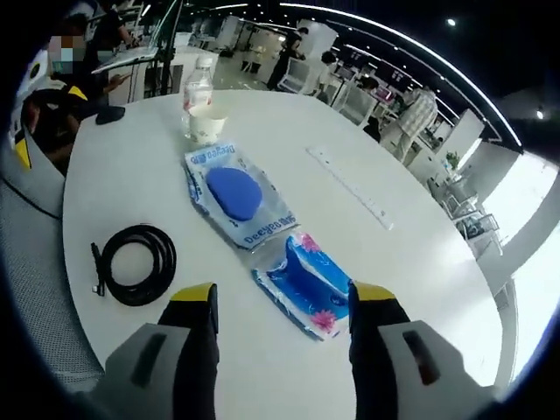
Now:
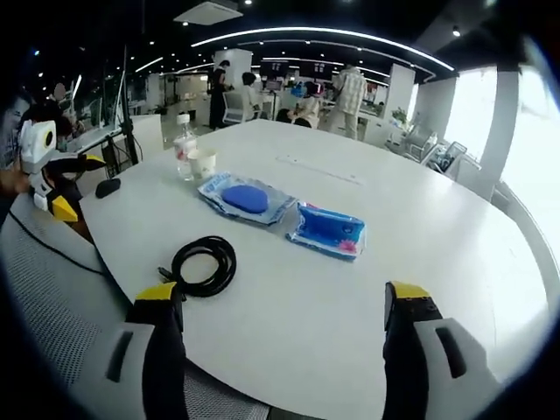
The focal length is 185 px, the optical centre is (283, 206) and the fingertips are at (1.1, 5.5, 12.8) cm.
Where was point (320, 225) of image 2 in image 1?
[303, 280]
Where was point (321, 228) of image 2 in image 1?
[302, 284]
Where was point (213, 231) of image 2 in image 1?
[170, 220]
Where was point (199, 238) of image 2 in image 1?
[142, 224]
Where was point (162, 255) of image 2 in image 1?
[107, 227]
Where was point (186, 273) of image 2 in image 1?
[116, 265]
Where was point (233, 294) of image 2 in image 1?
[150, 314]
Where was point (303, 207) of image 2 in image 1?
[292, 246]
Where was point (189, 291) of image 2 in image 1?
[111, 288]
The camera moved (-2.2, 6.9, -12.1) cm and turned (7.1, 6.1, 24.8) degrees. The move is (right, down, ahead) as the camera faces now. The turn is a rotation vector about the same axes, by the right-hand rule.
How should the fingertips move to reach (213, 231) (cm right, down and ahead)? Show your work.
In image 1: (170, 220)
Lens distortion: too large to triangulate
Depth by eye ≈ 32.1 cm
Right of the camera ≈ -12.9 cm
Down from the camera ≈ 4.6 cm
Offset = (right, down, depth) - fingertips = (-12.9, 4.6, 32.1) - (1.1, 5.5, 12.8) = (-14.0, -0.9, 19.3) cm
Between the fingers? no
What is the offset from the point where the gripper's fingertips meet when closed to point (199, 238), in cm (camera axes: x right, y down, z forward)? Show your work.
In image 1: (142, 224)
Lens distortion: too large to triangulate
Depth by eye ≈ 29.1 cm
Right of the camera ≈ -14.2 cm
Down from the camera ≈ 5.5 cm
Offset = (right, down, depth) - fingertips = (-14.2, 5.5, 29.1) - (1.1, 5.5, 12.8) = (-15.3, 0.0, 16.3) cm
Between the fingers? no
